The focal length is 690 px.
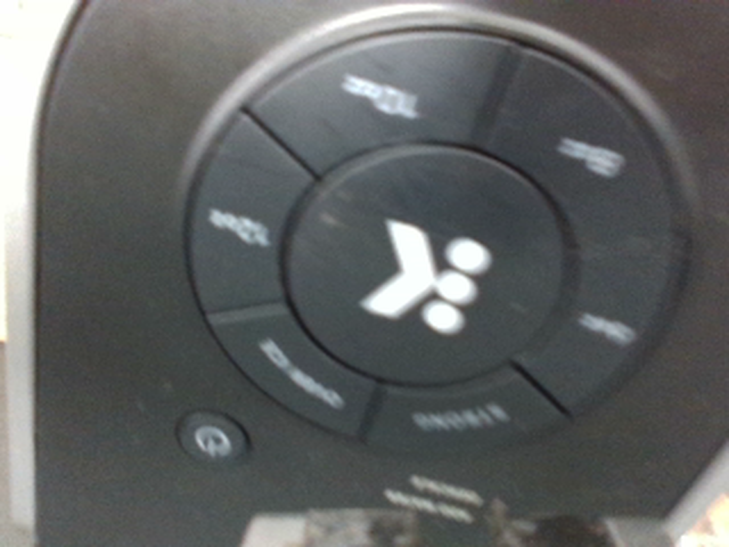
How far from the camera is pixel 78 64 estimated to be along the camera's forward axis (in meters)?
0.085

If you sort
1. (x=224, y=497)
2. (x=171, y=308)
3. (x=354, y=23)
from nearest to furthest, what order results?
(x=354, y=23)
(x=171, y=308)
(x=224, y=497)

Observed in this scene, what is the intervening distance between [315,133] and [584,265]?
0.128ft

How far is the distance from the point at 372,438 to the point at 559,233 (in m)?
0.046

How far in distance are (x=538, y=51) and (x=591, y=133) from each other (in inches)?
0.46

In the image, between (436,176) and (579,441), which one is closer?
(436,176)

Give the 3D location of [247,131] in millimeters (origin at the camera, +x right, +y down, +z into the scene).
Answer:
(-16, -18, 87)

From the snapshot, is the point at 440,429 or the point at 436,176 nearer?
the point at 436,176

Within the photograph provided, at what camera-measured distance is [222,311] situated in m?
0.102

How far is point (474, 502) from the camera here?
0.119 meters

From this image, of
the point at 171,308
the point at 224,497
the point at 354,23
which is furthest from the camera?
the point at 224,497

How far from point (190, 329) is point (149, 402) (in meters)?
0.018

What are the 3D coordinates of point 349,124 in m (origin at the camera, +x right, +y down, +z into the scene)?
(-0.003, -0.018, 0.085)

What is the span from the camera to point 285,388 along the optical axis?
0.357 ft

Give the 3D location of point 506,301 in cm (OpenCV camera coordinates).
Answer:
(1.8, 0.4, 9.6)

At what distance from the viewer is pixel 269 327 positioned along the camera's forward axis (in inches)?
4.04

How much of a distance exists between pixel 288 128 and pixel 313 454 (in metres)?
0.057

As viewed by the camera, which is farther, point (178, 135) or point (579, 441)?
point (579, 441)

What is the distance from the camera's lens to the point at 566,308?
3.78 inches

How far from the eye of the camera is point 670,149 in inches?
3.28

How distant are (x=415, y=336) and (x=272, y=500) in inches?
1.80

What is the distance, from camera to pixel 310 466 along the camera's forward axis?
0.118 metres

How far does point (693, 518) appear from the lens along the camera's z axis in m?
0.117
